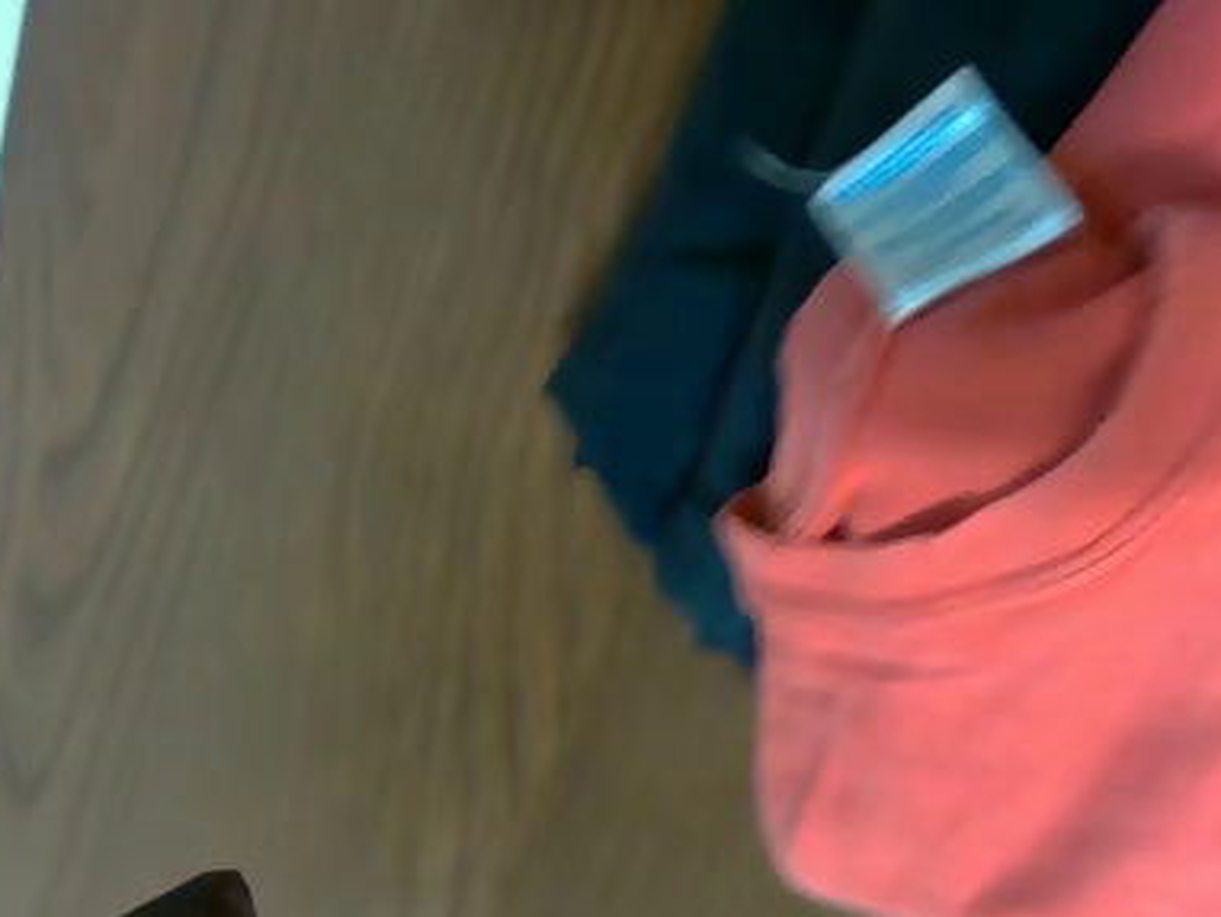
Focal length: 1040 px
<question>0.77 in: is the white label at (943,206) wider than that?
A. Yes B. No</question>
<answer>A. Yes</answer>
